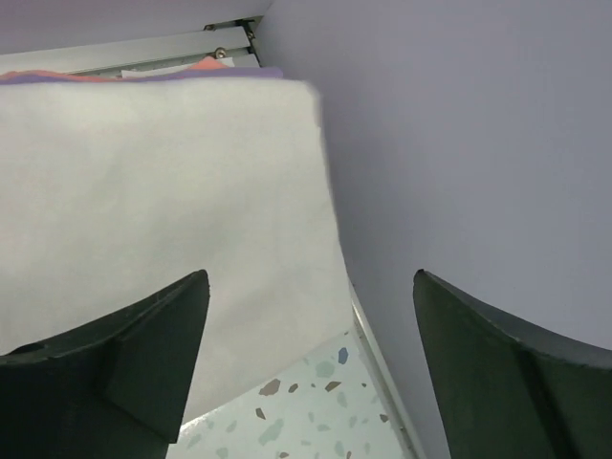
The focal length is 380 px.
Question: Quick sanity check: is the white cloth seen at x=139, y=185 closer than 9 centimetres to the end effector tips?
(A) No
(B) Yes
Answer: A

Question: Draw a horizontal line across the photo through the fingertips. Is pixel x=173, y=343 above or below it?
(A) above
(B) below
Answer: B

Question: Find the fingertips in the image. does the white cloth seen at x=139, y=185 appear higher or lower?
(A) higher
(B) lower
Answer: A

